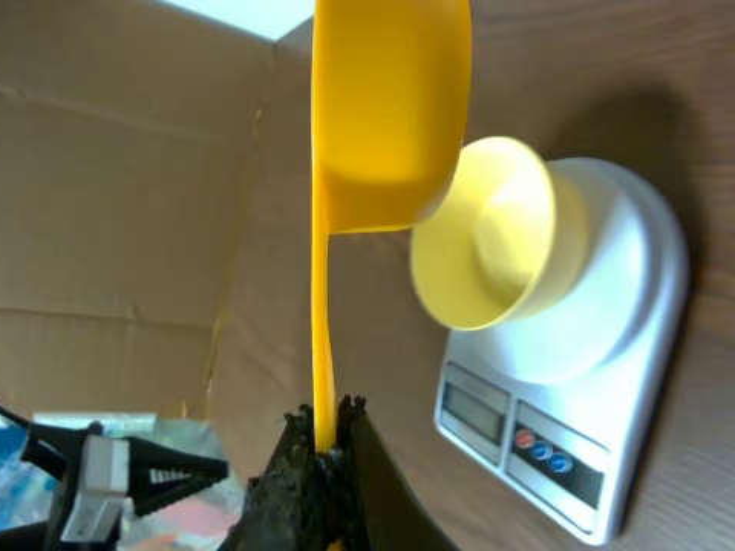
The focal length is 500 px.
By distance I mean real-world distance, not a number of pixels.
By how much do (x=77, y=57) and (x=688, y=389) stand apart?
95.0 cm

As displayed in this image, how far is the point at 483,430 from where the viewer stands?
14.68 inches

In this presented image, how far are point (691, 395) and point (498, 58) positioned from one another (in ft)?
0.98

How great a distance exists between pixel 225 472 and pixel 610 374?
0.881 feet

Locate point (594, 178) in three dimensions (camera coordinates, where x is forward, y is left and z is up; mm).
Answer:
(300, -130, 56)

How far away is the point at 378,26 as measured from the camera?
0.318ft

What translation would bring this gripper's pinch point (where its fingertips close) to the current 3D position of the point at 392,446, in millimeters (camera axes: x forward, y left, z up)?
(393, -33, -131)

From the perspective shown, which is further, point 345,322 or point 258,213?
point 258,213

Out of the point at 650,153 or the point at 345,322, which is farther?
the point at 345,322

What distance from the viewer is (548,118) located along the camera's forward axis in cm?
38.2

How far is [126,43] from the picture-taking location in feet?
2.73

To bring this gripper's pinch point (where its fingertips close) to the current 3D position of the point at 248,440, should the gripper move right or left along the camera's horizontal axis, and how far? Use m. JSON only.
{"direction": "left", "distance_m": 0.188}

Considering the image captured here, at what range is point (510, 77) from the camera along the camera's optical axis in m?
0.42

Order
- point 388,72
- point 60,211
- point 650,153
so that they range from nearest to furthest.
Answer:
point 388,72 → point 650,153 → point 60,211

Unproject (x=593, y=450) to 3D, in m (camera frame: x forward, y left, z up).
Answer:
(0.298, -0.128, -0.100)

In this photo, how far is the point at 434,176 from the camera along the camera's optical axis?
0.355ft

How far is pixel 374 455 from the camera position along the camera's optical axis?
7.3 centimetres

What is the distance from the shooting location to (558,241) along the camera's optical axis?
0.878 feet

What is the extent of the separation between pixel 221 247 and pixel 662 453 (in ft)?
2.82

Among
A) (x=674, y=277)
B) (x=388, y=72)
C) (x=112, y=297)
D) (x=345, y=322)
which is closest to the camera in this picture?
(x=388, y=72)

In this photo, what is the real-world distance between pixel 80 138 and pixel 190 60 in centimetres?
24.7

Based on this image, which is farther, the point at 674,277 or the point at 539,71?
the point at 539,71

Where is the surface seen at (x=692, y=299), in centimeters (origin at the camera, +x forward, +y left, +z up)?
(28.6, -17.4, -1.3)

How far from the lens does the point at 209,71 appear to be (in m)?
0.91

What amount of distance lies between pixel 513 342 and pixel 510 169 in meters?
0.11

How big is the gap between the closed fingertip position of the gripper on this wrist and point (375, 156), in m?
0.06

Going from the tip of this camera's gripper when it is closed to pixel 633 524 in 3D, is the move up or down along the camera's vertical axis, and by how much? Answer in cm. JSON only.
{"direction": "down", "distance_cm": 10.6}
